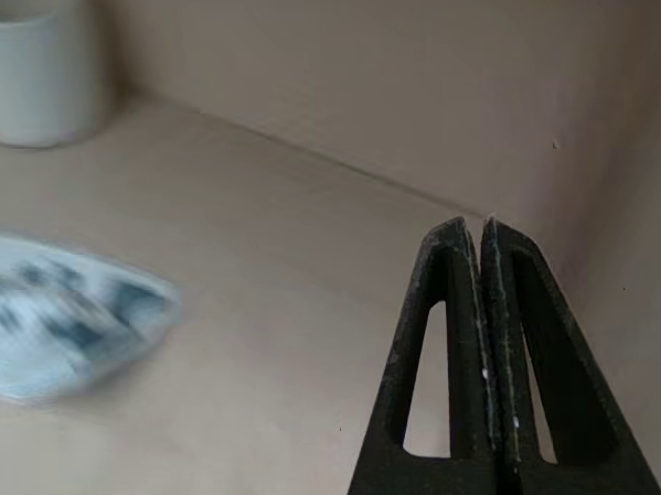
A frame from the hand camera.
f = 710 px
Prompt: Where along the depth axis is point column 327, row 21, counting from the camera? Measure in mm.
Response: Point column 327, row 21 sits about 453 millimeters away.

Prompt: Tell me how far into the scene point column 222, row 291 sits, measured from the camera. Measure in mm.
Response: The camera is 426 millimeters from point column 222, row 291.

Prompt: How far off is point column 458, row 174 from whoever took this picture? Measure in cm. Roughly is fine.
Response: Depth: 48 centimeters.

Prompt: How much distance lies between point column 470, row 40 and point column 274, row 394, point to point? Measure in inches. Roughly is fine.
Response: Approximately 9 inches.

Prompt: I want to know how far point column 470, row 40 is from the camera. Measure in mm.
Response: The depth is 419 millimeters.

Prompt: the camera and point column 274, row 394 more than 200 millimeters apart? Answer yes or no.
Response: yes

